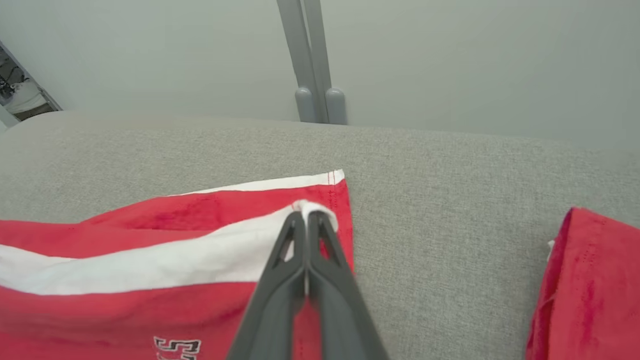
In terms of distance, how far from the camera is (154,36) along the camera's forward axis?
27.62 inches

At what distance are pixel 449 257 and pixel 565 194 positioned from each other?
0.388 feet

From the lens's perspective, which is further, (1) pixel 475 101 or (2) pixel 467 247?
(1) pixel 475 101

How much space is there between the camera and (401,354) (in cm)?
20.1

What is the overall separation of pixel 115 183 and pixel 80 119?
0.840ft

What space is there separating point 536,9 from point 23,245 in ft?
2.078

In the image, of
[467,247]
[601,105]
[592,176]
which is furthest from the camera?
[601,105]

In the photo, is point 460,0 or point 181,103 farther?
point 181,103

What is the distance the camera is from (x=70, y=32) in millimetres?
774

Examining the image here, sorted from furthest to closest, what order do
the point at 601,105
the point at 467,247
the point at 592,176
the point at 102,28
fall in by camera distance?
the point at 102,28
the point at 601,105
the point at 592,176
the point at 467,247

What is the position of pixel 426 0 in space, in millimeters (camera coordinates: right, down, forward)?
(158, -268, 491)

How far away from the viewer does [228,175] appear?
337 millimetres

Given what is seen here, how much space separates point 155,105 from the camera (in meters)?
0.890

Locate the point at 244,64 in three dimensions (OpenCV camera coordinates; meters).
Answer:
(-0.165, -0.251, 0.685)

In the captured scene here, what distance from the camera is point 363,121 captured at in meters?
0.703

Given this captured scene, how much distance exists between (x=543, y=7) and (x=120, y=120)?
638 mm

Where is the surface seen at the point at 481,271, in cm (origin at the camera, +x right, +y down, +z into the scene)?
(11.6, 6.6, 23.2)

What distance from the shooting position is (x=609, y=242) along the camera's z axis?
19.3cm

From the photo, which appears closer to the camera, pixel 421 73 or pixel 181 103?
pixel 421 73

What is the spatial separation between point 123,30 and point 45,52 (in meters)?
0.391

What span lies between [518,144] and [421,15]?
288mm

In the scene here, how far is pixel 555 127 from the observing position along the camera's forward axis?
57.6 cm

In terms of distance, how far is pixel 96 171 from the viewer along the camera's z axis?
1.243ft
